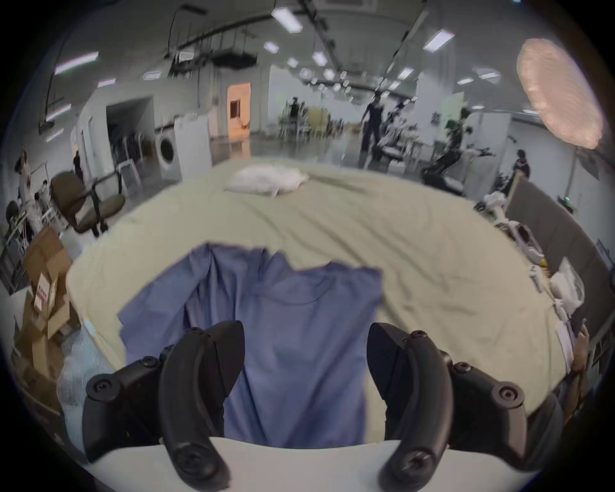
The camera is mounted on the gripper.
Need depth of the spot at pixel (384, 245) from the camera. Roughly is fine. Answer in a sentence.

The spot at pixel (384, 245) lies at roughly 0.4 m from the camera.

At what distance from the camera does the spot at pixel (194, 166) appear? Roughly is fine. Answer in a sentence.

The image puts the spot at pixel (194, 166) at a depth of 2.0 m.

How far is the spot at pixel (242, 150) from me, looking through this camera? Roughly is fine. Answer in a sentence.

The image puts the spot at pixel (242, 150) at a depth of 3.8 m.

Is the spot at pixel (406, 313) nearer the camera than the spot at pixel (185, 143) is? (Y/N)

Y

